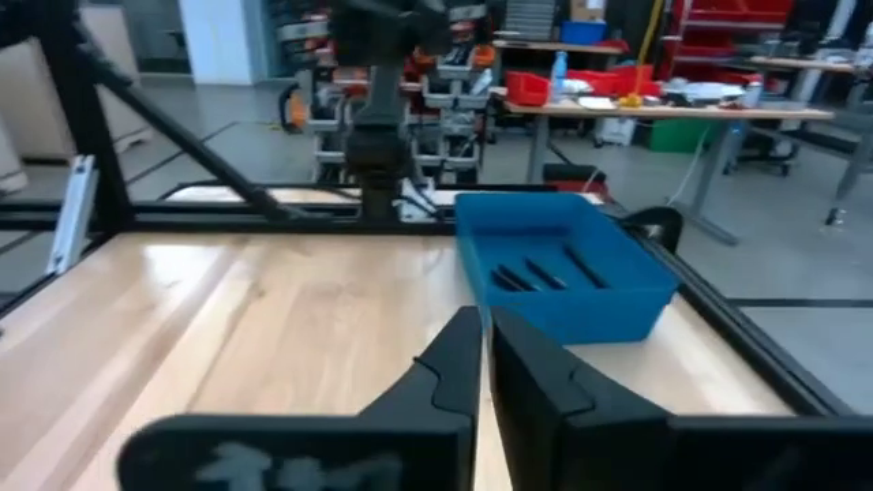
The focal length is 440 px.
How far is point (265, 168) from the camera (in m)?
2.899
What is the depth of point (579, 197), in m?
0.605
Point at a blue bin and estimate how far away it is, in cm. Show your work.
Pixel: (580, 33)
Edges: (561, 33), (603, 33)
Span in the image = 603 - 561 = 42 px
Real span ≈ 35.2 cm
Depth = focal length * real span / span in the image = 440 * 35.2 / 42 = 368.8 cm
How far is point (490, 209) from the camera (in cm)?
60.4
